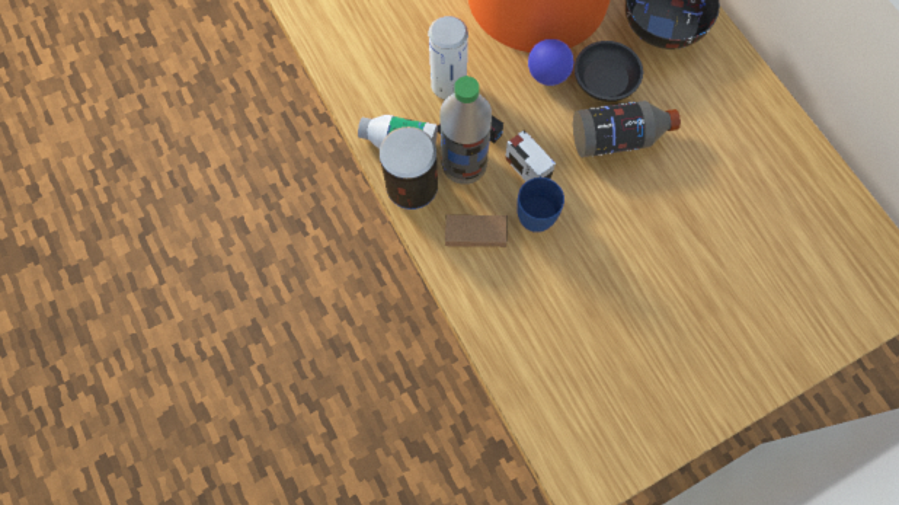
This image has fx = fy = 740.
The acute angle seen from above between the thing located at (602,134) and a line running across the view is 10 degrees.
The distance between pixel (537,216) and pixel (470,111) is 8.0 in.
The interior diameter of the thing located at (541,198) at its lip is 2.3 in.
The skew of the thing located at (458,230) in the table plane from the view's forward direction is 88 degrees.
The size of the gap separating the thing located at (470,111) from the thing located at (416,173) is 0.5 in.
